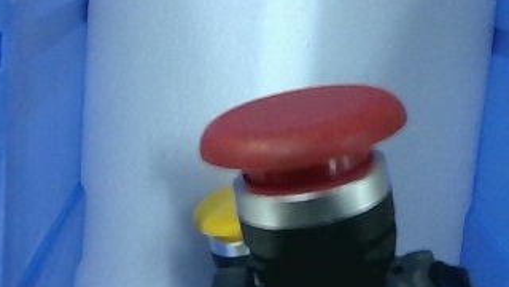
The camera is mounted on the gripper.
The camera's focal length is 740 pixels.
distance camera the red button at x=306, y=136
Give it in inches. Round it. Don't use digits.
six inches
